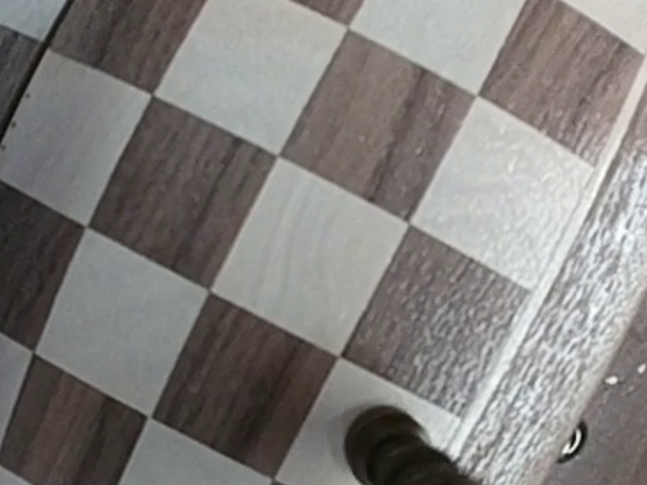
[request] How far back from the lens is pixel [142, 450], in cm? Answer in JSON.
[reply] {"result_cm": 12.0}
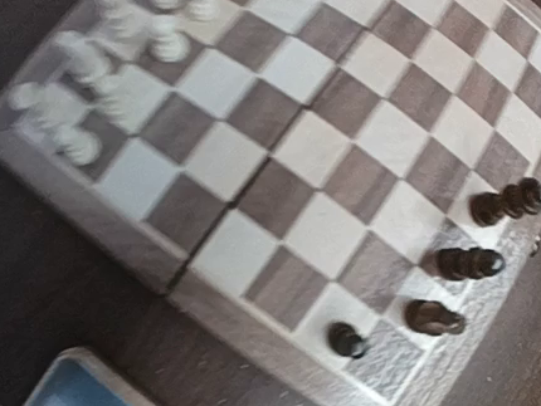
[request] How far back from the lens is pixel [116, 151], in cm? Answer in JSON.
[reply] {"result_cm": 19.6}
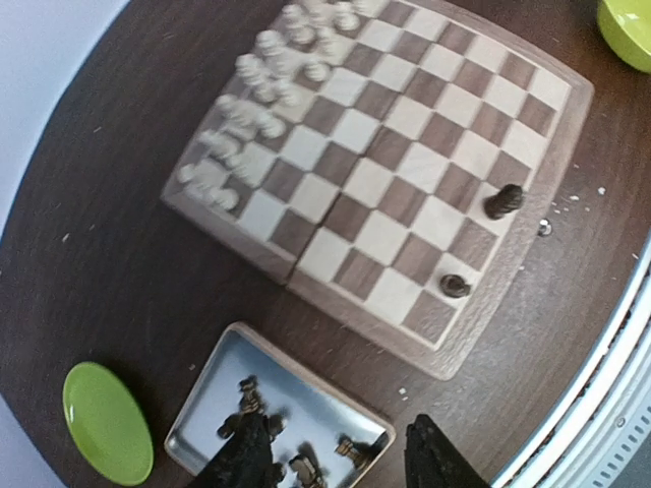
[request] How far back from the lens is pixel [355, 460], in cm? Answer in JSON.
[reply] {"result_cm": 25.3}
